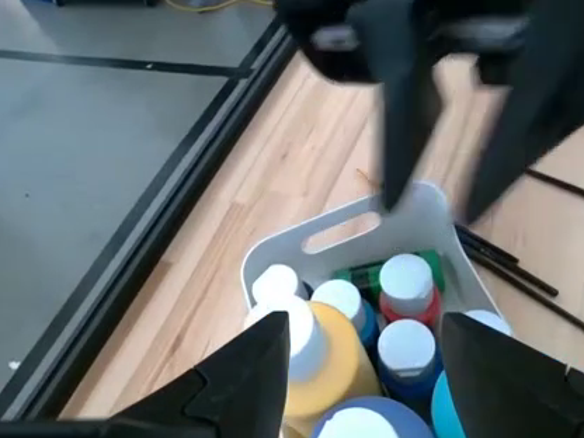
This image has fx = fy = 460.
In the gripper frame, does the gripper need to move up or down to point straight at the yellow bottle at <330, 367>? Down
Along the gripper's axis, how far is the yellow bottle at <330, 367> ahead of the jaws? 2.1 inches
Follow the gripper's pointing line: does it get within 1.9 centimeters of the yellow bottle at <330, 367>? No
